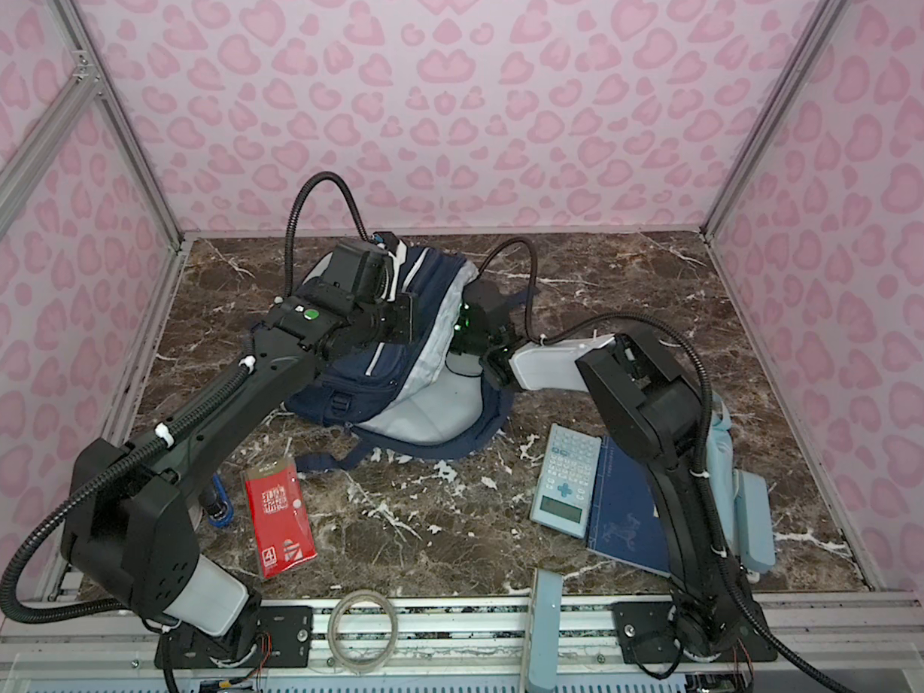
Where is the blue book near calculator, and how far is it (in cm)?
(625, 523), 83.4 cm
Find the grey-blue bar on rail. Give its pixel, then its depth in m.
(546, 621), 0.751 m
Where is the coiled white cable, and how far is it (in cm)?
(355, 594), 76.5 cm
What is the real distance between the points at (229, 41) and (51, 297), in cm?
50.3
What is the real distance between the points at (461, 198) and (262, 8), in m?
0.527
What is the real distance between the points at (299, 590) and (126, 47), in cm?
90.2
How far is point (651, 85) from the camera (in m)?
1.013
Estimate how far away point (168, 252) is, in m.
1.266
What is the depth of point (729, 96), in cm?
102.6
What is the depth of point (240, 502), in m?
0.868
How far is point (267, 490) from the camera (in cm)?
87.5
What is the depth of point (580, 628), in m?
0.763
